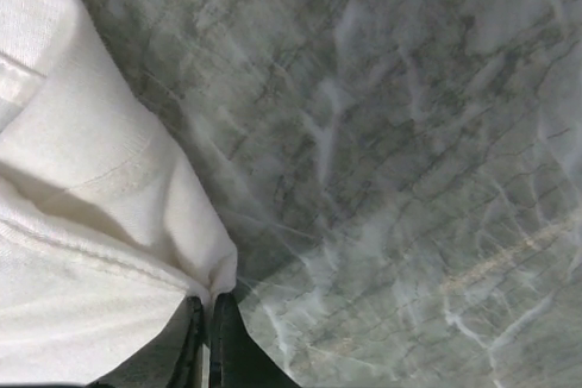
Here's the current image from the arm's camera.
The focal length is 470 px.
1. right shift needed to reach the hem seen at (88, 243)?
Nope.
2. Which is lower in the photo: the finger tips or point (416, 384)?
Point (416, 384).
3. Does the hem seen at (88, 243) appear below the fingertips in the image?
Nope.
